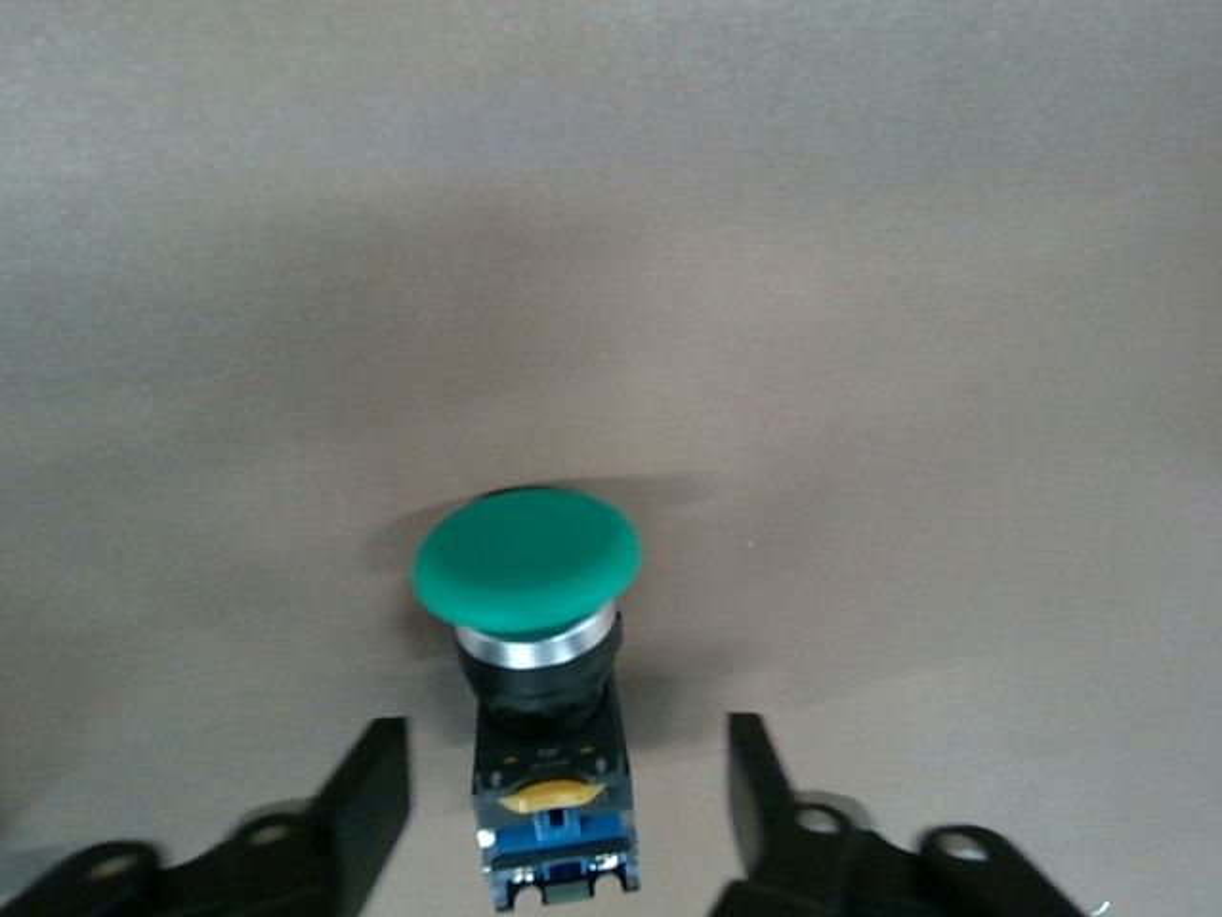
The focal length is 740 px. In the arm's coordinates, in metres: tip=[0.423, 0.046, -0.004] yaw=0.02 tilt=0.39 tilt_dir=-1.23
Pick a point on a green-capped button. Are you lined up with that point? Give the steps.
Green-capped button: pixel (524, 562)
Going straight down, the gripper lands at: (570, 746)
Gap right in the picture: about -0.006 m
Gap up in the picture: about 0.059 m
Picture right, in the arm's axes = (cos(yaw), sin(yaw)) = (cos(0.02), sin(0.02)) = (1.000, 0.020)
Picture up, in the arm's axes = (-sin(yaw), cos(yaw)) = (-0.020, 1.000)
Move = gap right * picture right + gap up * picture up = -0.006 * (1.000, 0.020) + 0.059 * (-0.020, 1.000) = (-0.007, 0.059) m
Target = tip + move = (0.423, 0.046) + (-0.007, 0.059) = (0.416, 0.105) m
Length of the move = sqrt((-0.007)^2 + 0.059^2) = 0.059 m
Lined up (within 0.02 m)? 0.059 >= 0.02, so no
